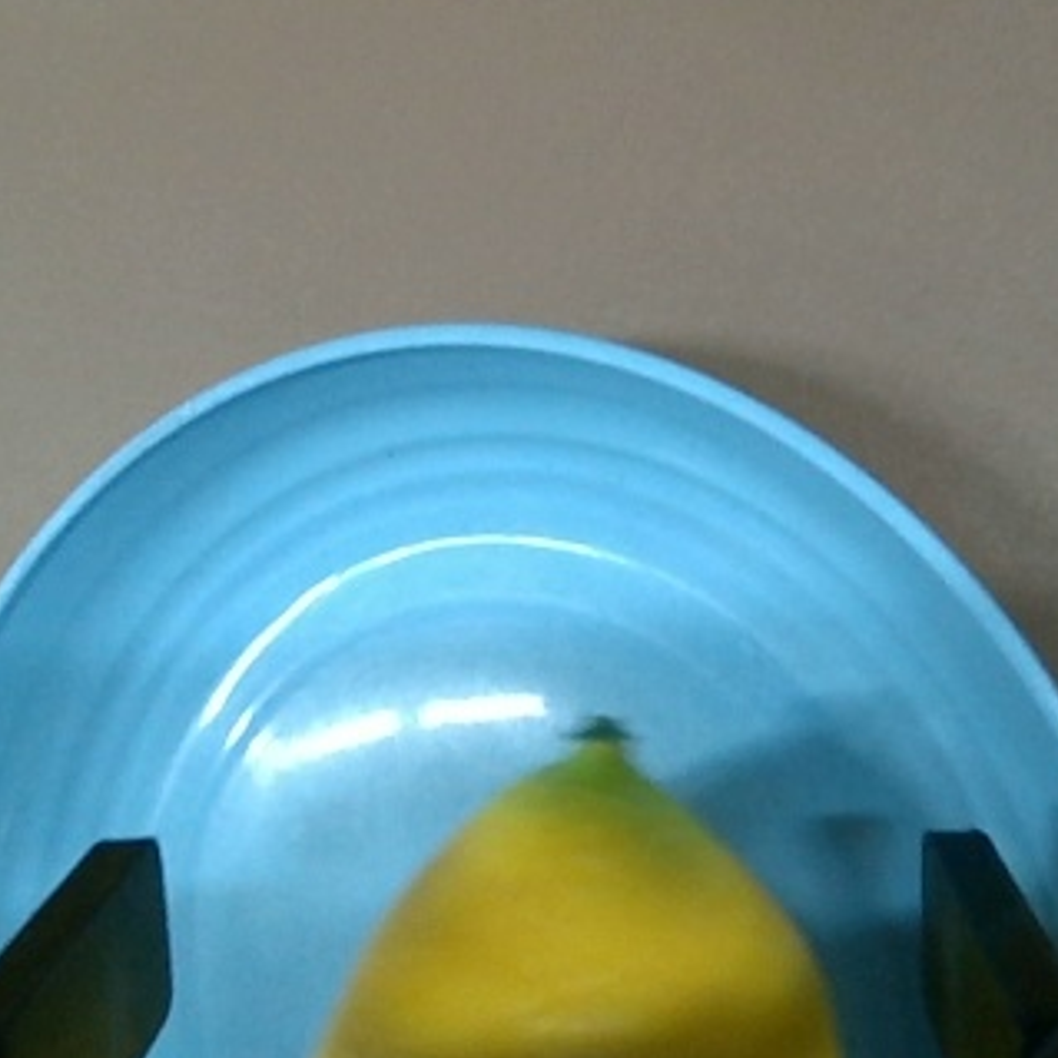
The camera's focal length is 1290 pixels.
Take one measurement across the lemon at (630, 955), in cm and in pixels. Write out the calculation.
Real size ≈ 5.2 cm
Opposite edges: (369, 955), (810, 955)
Apparent size = 810 - 369 = 441 px
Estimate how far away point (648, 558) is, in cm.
18.0
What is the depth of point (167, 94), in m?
0.241
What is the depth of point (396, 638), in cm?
19.4
